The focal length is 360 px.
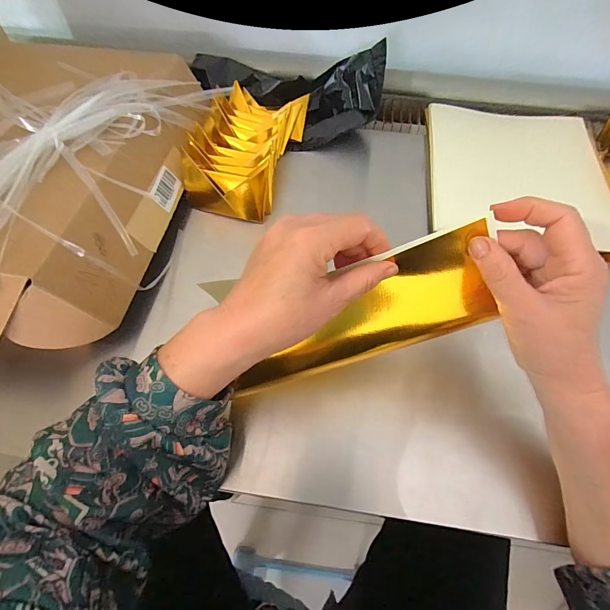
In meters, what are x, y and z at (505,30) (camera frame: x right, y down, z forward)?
(0.283, -0.387, 0.505)

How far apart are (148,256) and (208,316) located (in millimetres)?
180

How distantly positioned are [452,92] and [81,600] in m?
0.68

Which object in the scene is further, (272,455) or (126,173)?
(272,455)

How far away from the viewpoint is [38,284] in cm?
29.2

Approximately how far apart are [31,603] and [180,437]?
0.11 metres

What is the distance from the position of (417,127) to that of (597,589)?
559 mm

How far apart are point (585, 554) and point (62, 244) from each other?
0.47 meters

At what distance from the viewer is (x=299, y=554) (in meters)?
0.90

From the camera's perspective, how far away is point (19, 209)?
0.31 meters

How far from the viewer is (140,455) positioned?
9.14 inches

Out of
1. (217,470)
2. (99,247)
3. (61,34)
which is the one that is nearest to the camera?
(217,470)

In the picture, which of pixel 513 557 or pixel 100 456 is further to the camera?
pixel 513 557

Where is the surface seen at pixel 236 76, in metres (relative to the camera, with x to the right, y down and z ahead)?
(-0.100, -0.335, 0.523)

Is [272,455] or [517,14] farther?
[272,455]

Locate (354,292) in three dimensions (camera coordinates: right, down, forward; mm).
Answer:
(34, -9, 248)

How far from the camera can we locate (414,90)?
0.52 m

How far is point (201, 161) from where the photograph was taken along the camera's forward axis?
42.4 cm

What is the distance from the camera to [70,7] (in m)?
0.55

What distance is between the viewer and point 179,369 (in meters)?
0.23

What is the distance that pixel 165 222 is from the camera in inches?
16.00

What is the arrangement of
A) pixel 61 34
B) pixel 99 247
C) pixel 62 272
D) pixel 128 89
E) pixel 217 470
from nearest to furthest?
pixel 217 470 → pixel 62 272 → pixel 99 247 → pixel 128 89 → pixel 61 34

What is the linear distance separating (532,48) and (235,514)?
3.652 ft
